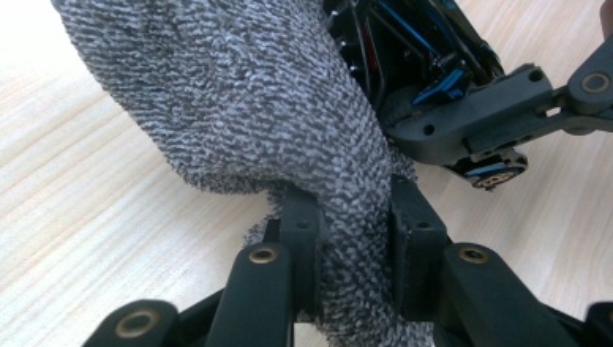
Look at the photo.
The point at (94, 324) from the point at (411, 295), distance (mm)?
about 145 mm
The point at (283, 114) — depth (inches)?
about 3.3 in
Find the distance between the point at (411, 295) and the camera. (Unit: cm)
about 7.6 cm
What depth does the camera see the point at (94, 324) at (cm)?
about 15.1 cm
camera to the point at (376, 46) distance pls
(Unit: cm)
about 10.5 cm
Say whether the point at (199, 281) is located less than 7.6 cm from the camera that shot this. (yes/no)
no
